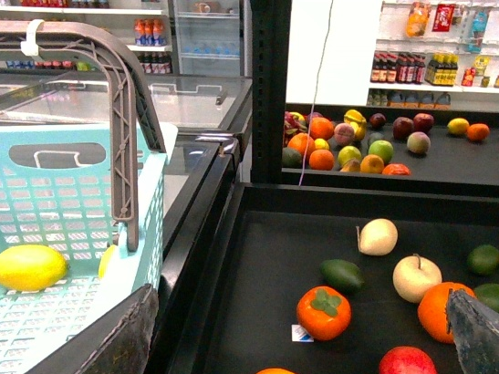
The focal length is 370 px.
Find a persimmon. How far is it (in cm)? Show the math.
Pixel: (322, 312)
Edges: (305, 292), (342, 332)
Apparent size = sqrt((342 - 305)^2 + (332 - 292)^2) = 54 px
Physical size: about 8.6 cm
Distance from the camera = focal length * physical size / apparent size = 370 * 8.6 / 54 = 58.9 cm
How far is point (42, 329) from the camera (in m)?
0.403
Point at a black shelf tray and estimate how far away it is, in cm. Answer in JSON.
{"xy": [252, 293], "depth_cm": 69.1}
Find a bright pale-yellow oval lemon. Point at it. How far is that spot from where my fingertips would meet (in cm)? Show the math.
Where the fingertips would meet: pixel (301, 299), depth: about 10.2 cm
Bright pale-yellow oval lemon: pixel (28, 265), depth: about 43.4 cm
Forward = object depth - fingertip depth = 43.4 - 10.2 = 33.2 cm
Right of the fingertips: about -29.8 cm
Down from the fingertips: about 3.0 cm
Total distance = sqrt(forward^2 + right^2 + down^2) = sqrt(33.2^2 + (-29.8)^2 + 3.0^2) = 44.7 cm
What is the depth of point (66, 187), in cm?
45.0
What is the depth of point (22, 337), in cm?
39.4
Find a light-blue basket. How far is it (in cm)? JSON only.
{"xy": [59, 191], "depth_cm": 45.1}
